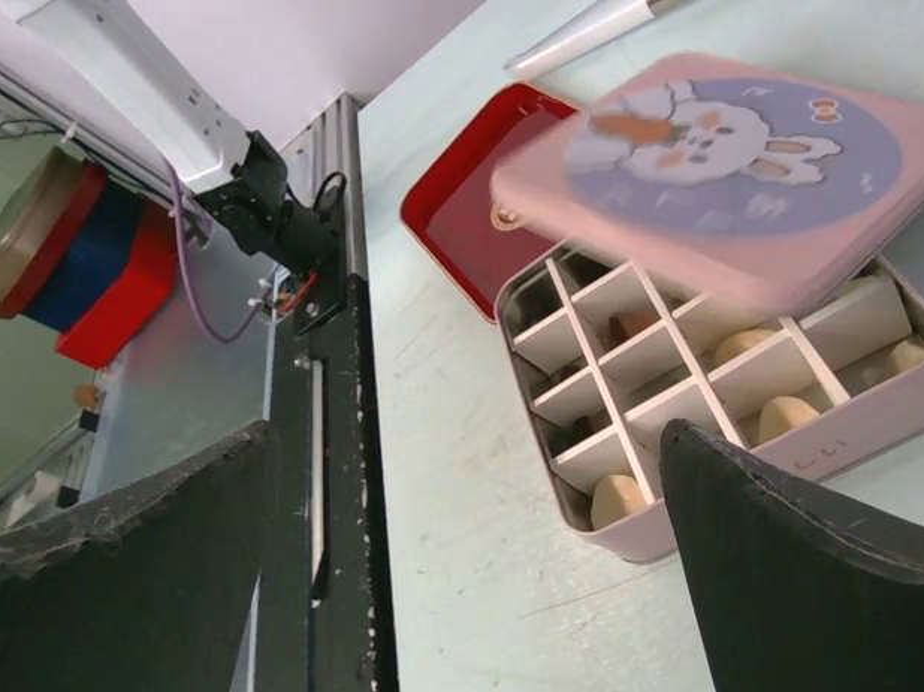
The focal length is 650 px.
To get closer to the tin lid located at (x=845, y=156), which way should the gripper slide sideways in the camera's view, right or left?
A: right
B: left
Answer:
A
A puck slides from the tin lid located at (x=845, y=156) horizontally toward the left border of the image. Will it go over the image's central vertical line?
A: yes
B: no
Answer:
A
